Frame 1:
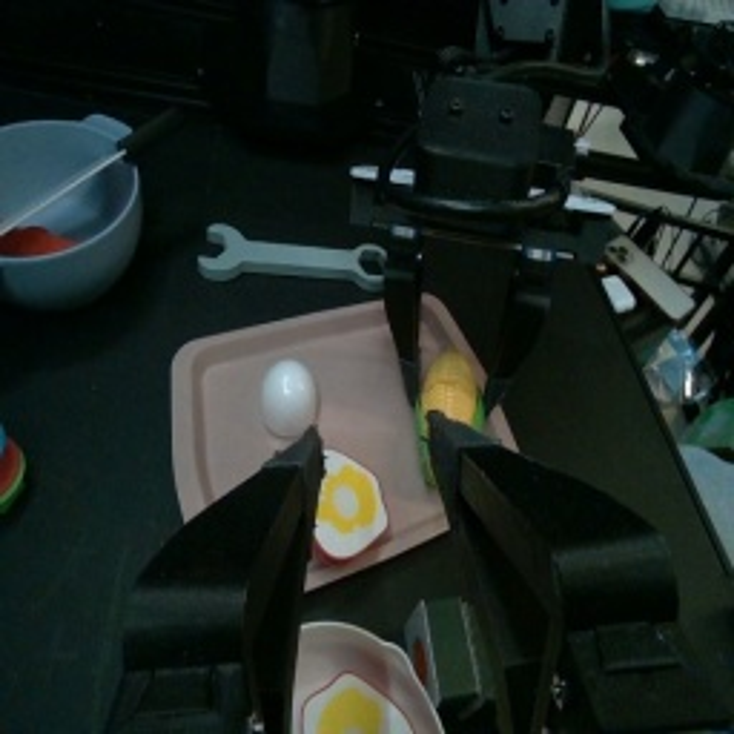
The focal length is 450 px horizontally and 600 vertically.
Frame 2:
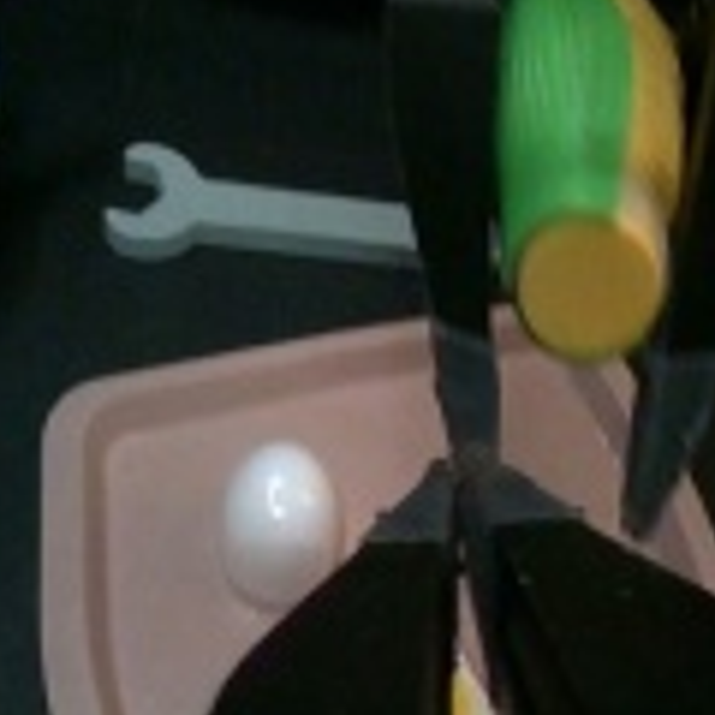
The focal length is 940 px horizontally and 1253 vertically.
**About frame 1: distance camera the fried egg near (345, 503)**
27.6 cm

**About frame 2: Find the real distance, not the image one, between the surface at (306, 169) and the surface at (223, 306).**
7.6 cm

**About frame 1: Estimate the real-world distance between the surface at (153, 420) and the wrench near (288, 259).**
15.0 cm

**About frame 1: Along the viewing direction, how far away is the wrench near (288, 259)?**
38.5 cm

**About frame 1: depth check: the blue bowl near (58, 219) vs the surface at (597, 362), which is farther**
The surface at (597, 362)

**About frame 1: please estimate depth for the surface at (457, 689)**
21.6 cm

